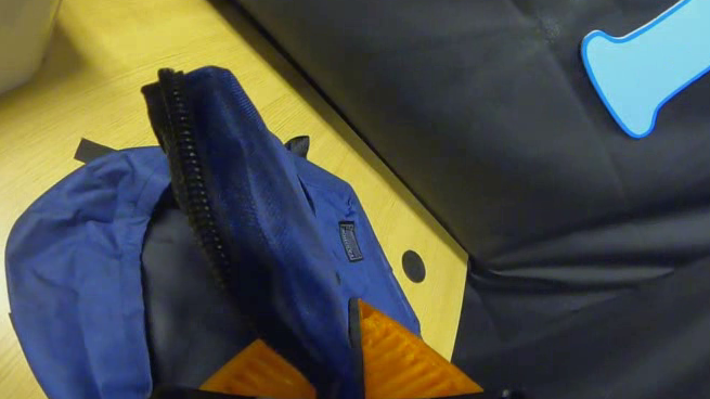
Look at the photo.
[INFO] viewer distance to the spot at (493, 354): 0.658 metres.
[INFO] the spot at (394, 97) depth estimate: 0.423 metres.
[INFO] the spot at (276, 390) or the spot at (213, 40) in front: The spot at (276, 390).
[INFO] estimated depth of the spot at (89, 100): 0.240 metres.
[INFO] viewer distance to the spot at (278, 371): 0.094 metres.
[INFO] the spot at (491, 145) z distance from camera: 0.418 metres.
